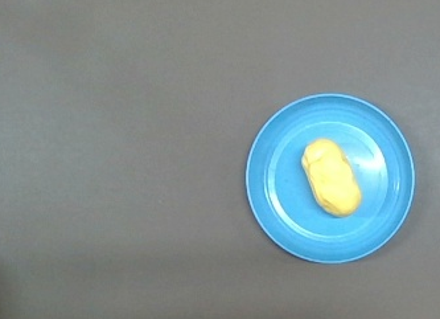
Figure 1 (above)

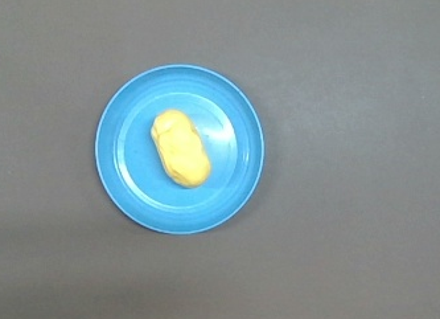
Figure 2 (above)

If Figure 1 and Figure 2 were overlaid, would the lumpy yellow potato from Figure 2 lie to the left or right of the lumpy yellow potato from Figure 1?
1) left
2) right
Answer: 1) left
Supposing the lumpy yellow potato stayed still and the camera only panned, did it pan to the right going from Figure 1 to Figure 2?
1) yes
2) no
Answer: 1) yes
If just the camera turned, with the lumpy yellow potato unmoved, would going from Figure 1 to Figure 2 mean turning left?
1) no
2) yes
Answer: 1) no
